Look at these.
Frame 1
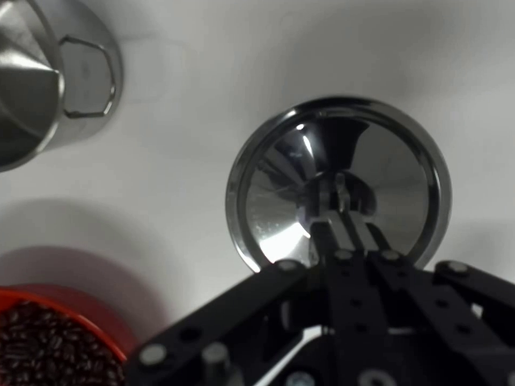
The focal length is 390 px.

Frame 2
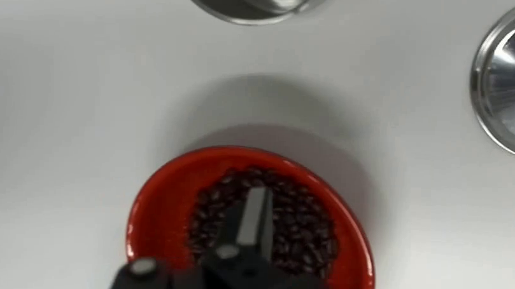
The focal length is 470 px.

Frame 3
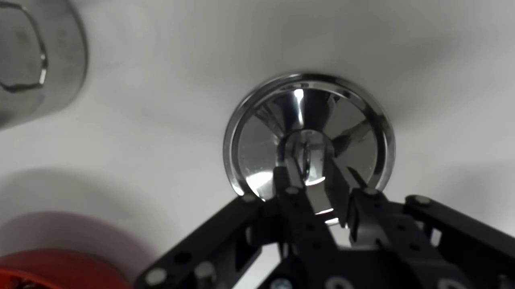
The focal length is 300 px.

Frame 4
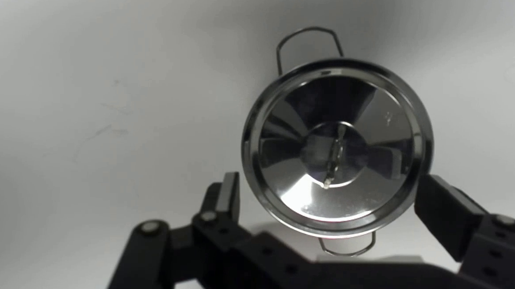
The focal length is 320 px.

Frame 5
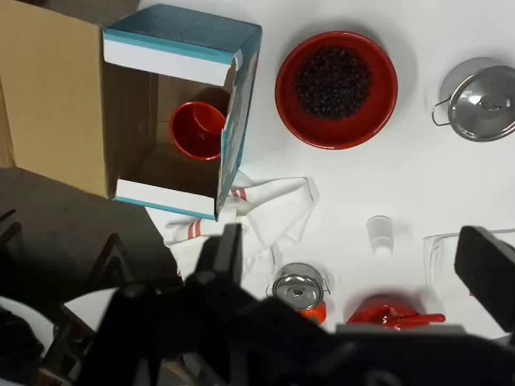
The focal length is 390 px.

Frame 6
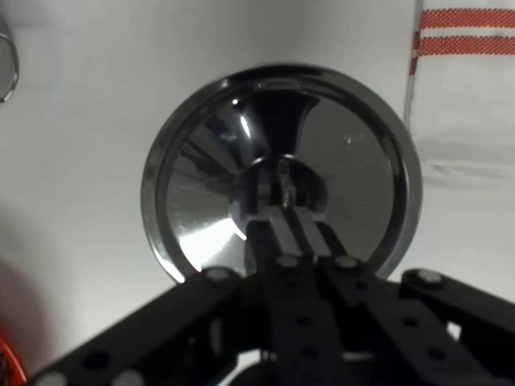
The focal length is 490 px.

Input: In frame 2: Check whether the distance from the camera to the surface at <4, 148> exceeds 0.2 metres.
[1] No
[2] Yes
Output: 2
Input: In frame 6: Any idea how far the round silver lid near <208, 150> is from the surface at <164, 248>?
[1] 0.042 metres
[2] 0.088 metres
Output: 1
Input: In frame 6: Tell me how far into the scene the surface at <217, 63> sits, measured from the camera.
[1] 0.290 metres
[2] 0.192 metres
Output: 1
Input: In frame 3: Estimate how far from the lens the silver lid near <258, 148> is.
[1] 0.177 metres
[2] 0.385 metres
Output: 1
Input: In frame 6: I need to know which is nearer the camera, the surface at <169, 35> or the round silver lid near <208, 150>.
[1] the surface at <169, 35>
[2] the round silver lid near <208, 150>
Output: 2
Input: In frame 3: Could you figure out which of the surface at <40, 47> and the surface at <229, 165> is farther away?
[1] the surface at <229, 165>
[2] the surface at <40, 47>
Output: 1
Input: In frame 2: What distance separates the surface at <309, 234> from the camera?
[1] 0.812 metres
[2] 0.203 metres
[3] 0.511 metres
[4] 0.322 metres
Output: 4
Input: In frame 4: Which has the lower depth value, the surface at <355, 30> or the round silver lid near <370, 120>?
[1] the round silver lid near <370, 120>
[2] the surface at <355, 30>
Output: 1
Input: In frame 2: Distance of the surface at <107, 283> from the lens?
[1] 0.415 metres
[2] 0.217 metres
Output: 1
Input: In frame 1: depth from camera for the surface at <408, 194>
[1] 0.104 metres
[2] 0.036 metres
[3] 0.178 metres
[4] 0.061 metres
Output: 3
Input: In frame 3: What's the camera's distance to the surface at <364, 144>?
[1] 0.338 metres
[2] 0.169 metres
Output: 2
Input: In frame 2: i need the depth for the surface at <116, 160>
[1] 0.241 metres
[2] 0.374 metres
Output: 2
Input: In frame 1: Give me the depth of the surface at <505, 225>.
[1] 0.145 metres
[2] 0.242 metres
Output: 2
